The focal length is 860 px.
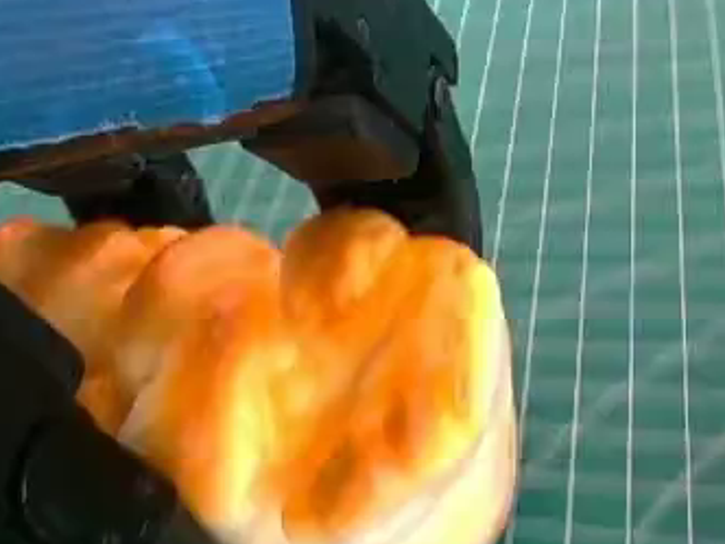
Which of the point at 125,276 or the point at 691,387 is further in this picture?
the point at 691,387

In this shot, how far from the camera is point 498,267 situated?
0.194m

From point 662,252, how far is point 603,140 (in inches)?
1.53

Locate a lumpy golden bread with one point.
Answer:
(317, 392)

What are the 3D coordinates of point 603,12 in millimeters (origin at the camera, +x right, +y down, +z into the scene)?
(68, -74, 248)

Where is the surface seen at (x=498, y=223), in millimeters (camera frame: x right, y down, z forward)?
(31, -11, 203)

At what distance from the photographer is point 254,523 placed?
0.368ft

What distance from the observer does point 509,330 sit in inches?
7.15

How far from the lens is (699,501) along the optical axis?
5.91 inches

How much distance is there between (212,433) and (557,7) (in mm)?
189

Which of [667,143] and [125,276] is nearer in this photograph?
[125,276]

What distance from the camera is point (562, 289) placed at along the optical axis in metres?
0.186

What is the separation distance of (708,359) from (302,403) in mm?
89

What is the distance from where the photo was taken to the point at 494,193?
21.0cm

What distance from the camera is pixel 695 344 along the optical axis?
0.170 meters

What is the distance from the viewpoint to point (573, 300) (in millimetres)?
183

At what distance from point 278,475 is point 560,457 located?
67 millimetres
